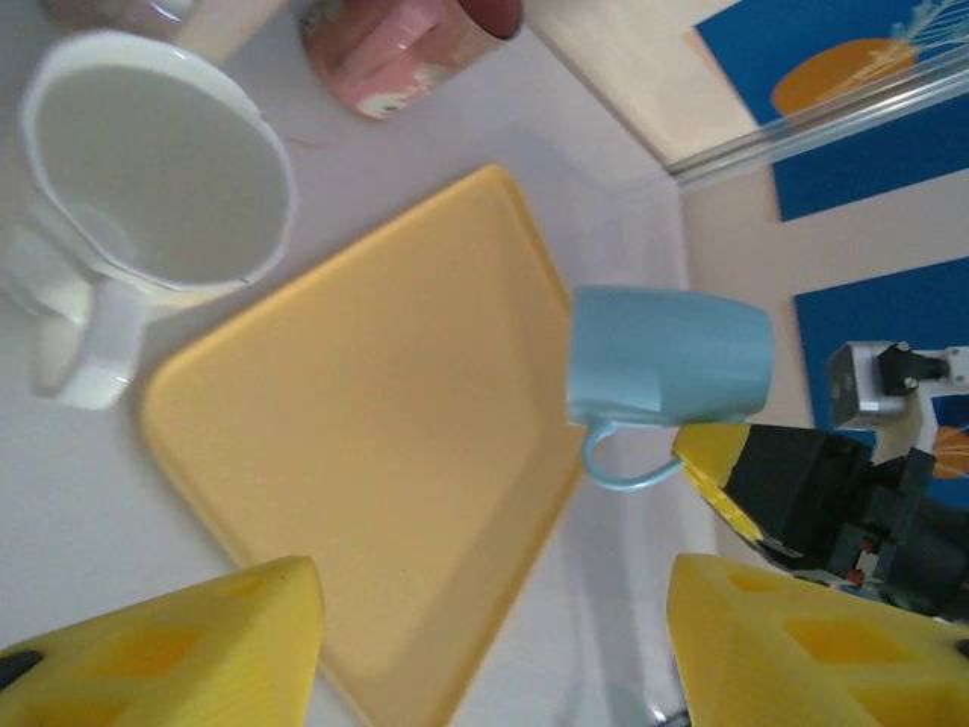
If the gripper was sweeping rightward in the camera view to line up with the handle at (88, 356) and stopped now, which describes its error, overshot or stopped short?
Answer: overshot
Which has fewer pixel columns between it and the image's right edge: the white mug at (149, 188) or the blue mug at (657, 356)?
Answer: the blue mug
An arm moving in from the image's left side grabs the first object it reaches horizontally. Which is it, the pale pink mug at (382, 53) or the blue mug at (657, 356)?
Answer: the pale pink mug
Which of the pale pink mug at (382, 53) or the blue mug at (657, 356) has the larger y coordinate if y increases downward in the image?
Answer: the blue mug
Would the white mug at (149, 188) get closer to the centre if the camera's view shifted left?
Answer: yes
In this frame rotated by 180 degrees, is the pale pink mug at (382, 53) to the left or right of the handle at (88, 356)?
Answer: left
